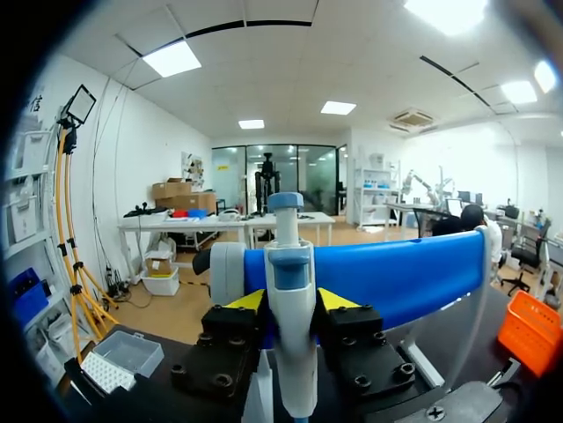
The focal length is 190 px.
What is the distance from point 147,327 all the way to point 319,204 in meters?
5.495

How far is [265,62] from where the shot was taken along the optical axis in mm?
1671

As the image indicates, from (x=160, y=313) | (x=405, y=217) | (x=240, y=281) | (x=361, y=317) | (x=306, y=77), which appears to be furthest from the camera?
(x=405, y=217)

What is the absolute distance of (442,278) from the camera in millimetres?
119

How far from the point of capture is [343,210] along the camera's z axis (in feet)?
19.025

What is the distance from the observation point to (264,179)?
297.1 cm

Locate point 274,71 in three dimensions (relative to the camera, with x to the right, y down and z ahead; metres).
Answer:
(-0.215, -2.005, 1.924)

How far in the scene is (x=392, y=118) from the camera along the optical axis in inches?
125.84

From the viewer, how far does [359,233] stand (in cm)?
386.2

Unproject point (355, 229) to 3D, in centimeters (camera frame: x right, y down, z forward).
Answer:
(150.8, 20.3, 416.5)

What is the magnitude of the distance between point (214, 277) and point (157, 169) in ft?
11.427

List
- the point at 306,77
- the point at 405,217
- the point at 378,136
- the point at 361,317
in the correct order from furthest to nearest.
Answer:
the point at 378,136 > the point at 405,217 > the point at 306,77 > the point at 361,317

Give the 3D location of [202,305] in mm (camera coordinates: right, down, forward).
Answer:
(-827, 794, 1491)

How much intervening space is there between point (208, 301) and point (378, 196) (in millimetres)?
4274

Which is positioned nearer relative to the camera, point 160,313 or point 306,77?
point 160,313

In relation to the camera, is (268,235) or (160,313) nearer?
(160,313)

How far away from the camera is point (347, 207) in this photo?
4926mm

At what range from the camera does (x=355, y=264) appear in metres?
0.114

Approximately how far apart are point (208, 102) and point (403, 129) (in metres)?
4.246

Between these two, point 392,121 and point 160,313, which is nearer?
point 160,313

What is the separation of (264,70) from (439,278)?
8.928ft

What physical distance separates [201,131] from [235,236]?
10.121ft

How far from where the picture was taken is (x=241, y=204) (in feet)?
18.735
